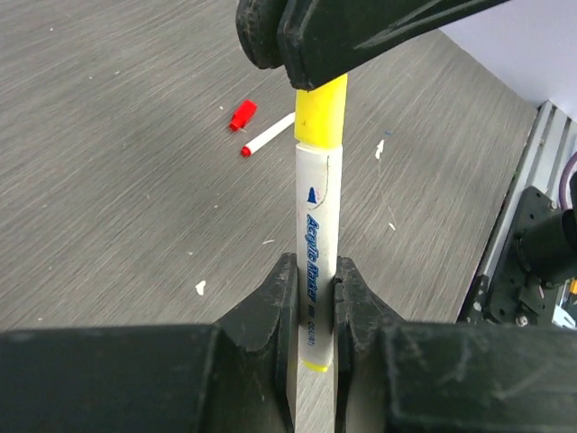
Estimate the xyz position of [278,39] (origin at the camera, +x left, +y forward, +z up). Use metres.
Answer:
(0.002, 0.076, 0.035)

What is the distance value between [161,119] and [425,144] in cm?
27.8

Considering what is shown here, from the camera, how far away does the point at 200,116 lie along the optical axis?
35.4 centimetres

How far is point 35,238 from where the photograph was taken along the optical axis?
0.27m

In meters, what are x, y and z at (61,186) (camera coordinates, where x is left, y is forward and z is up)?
(0.160, 0.289, 0.021)

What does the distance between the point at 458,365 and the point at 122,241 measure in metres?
0.28

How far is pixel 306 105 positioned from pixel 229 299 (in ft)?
0.73

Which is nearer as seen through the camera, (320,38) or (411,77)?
(320,38)

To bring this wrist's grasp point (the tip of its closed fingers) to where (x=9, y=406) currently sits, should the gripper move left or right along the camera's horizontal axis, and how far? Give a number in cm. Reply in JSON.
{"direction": "left", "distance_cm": 3.2}

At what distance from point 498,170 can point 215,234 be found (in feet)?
1.16

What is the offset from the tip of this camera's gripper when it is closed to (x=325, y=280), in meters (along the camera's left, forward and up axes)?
(-0.001, -0.033, 0.000)

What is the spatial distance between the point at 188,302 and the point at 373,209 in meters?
0.19

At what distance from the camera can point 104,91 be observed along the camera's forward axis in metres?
0.34

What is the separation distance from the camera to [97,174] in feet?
0.99

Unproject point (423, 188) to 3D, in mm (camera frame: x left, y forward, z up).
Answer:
(-142, 400, 29)

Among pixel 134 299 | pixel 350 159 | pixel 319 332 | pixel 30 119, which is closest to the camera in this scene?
pixel 319 332

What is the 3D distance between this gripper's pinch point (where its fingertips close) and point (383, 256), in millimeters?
213

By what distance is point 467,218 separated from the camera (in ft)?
1.32

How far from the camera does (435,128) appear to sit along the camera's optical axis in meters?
0.45

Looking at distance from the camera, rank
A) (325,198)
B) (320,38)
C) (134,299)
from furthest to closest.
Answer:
(134,299) → (325,198) → (320,38)

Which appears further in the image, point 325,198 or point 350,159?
point 350,159

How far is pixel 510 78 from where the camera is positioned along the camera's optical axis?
567 mm

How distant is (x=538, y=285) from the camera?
1.222 ft

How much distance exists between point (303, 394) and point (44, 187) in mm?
233

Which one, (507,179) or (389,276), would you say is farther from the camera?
(507,179)

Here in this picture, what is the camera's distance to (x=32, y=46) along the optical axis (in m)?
0.33

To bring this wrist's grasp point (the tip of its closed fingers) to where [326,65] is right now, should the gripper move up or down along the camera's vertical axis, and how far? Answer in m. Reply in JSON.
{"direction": "up", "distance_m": 0.049}
